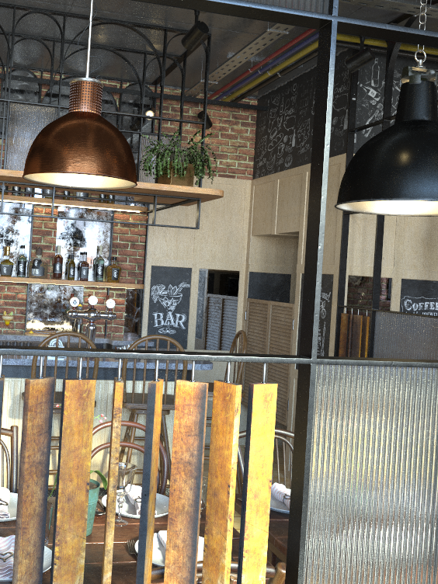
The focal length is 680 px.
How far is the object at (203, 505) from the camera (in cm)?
220.6
